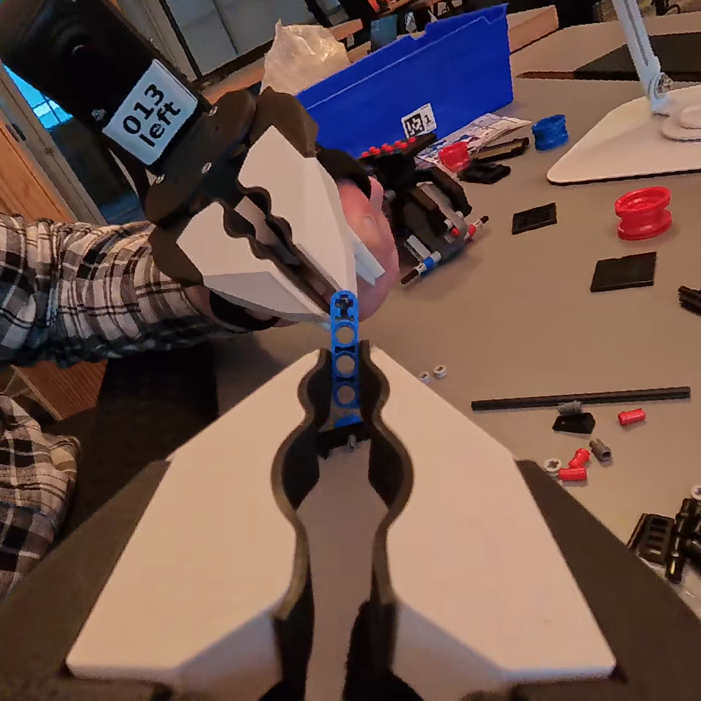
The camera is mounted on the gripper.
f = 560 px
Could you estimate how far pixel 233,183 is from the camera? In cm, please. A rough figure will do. 25 cm
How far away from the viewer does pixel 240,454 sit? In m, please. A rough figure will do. 0.09 m
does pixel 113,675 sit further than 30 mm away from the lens Yes
